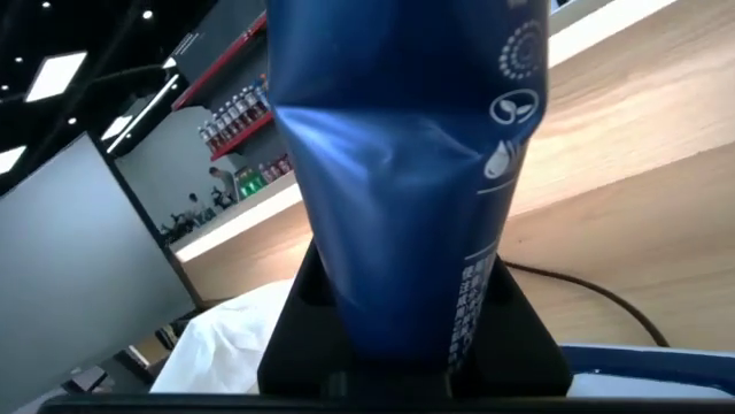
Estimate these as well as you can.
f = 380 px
Input: Say the depth of the spot at (254, 214).
A. 0.494 m
B. 0.255 m
Output: A
Input: whether the spot at (578, 142) is farther from the viewer than the spot at (696, 263)
A. Yes
B. No
Output: A
Input: Who is nearer to the camera, the spot at (184, 373) or the spot at (249, 104)?
A. the spot at (184, 373)
B. the spot at (249, 104)
Output: A
Input: Give me the range from the camera to the spot at (111, 299).
A. 1.362 m
B. 0.356 m
C. 0.871 m
D. 0.557 m
Output: D
